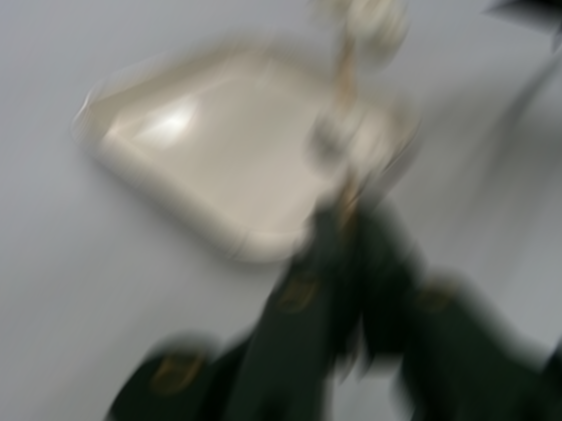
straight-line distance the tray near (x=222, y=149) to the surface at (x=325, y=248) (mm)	153
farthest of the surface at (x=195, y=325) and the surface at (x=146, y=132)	surface at (x=146, y=132)
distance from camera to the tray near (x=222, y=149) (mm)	220
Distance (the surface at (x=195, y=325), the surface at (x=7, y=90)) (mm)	201
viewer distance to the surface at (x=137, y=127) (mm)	227
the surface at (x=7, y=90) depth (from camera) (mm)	243
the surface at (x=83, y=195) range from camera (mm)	192
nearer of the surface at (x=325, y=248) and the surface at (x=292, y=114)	surface at (x=325, y=248)
